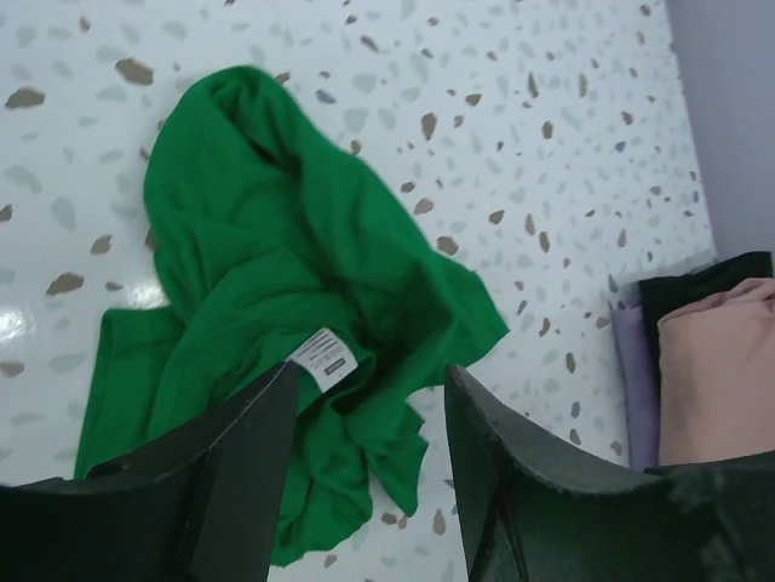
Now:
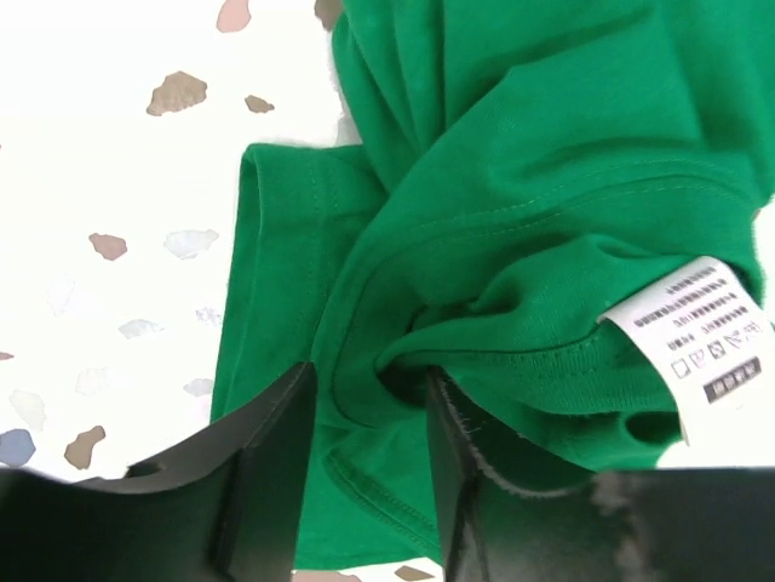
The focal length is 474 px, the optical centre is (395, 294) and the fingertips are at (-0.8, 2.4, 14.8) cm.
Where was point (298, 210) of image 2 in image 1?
[135, 340]
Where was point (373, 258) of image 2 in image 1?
[185, 357]
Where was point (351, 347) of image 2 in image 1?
[179, 409]
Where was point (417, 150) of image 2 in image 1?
[197, 304]
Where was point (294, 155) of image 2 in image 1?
[134, 312]
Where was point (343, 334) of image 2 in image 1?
[173, 402]
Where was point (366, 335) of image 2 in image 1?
[186, 400]
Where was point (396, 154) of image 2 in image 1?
[188, 307]
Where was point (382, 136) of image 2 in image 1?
[180, 299]
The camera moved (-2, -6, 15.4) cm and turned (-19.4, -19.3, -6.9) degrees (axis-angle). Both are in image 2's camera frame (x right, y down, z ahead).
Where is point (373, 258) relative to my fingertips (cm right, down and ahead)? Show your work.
In image 1: (185, 357)
Lens distortion: small
Without the rotation = (185, 357) rotated by (19.4, 19.3, 6.9) degrees = (360, 180)
Parallax in y = 180 - 258 = -78 px
Pixels from centre = 180 - 294 = -114 px
Depth = (focal length × move down - pixels from centre × move ahead) / parallax = (474 × (-6) - (-114) × 15.4) / (-78) = (-2844 - (-1755.6)) / (-78) = -1088.4 / (-78) = 14.0 cm
Right of the camera = (x - centre x) × depth / focal length = (373 - 395) × 14.0 / 474 = -0.6 cm
Down from the camera = (y - centre y) × depth / focal length = (258 - 294) × 14.0 / 474 = -1.1 cm
Offset = (right, down, depth) - fingertips = (-0.6, -1.1, 14.0) - (-0.8, 2.4, 14.8) = (0.2, -3.5, -0.8) cm
Between the fingers? no
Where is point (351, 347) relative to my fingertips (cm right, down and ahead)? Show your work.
In image 1: (179, 409)
Lens distortion: small
Without the rotation = (179, 409) rotated by (19.4, 19.3, 6.9) degrees = (353, 227)
Parallax in y = 227 - 347 = -120 px
Pixels from centre = 227 - 294 = -67 px
Depth = (focal length × move down - pixels from centre × move ahead) / parallax = (474 × (-6) - (-67) × 15.4) / (-120) = (-2844 - (-1031.8)) / (-120) = -1812.2 / (-120) = 15.1 cm
Right of the camera = (x - centre x) × depth / focal length = (351 - 395) × 15.1 / 474 = -1.4 cm
Down from the camera = (y - centre y) × depth / focal length = (347 - 294) × 15.1 / 474 = 1.7 cm
Offset = (right, down, depth) - fingertips = (-1.4, 1.7, 15.1) - (-0.8, 2.4, 14.8) = (-0.6, -0.7, 0.3) cm
Between the fingers? maybe
